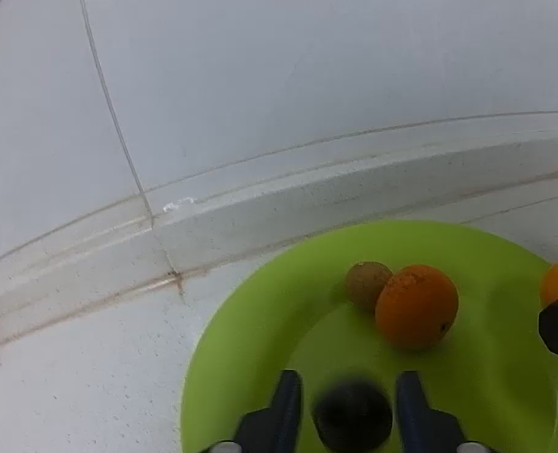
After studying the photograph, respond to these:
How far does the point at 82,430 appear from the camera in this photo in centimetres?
17.1

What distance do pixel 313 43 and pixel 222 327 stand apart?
0.546ft

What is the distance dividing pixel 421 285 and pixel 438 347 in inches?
1.58

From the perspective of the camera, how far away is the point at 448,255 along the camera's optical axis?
0.202m

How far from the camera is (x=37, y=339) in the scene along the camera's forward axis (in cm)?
23.8

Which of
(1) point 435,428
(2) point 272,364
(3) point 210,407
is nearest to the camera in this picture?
(1) point 435,428

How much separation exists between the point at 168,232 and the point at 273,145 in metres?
0.087

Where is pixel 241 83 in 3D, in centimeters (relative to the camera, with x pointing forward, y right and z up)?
(20.9, -2.4, 8.4)

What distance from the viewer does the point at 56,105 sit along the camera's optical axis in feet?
0.609

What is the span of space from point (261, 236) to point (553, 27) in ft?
0.929

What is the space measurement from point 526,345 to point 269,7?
0.228m

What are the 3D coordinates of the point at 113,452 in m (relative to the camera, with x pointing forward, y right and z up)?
(0.158, -0.094, -0.112)

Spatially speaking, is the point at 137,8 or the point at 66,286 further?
the point at 66,286

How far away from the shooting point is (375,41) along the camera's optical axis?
0.207 meters

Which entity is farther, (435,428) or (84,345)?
(84,345)

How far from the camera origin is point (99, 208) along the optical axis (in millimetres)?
230

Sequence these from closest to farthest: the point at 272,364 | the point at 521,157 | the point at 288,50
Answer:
the point at 272,364, the point at 288,50, the point at 521,157

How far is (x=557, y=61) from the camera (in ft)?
0.747

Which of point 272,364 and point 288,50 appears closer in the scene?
point 272,364

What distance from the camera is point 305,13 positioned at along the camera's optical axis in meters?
0.191

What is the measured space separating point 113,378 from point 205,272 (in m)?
0.096

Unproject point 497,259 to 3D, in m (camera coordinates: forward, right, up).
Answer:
(0.190, 0.126, -0.016)

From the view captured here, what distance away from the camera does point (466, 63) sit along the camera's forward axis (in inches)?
8.79
